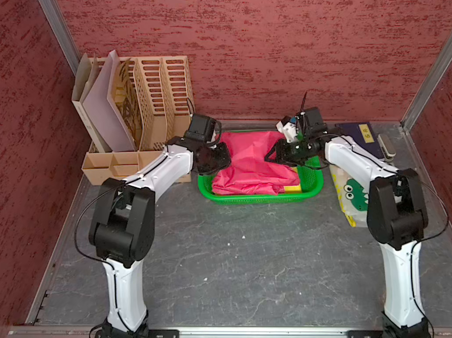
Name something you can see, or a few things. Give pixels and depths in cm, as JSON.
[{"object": "brown patterned book", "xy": [125, 95], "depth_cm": 102.7}, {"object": "lilac folder", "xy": [98, 105], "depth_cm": 94.7}, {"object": "small grey white device", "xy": [385, 140], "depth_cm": 113.3}]
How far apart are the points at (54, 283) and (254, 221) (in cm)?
57.4
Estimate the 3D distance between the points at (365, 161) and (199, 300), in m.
0.543
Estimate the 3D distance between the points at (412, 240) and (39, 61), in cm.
102.6
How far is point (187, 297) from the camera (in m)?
0.831
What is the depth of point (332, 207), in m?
1.000
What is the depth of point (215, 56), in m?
1.044
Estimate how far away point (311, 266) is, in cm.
88.4
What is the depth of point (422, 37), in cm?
99.5
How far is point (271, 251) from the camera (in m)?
0.908
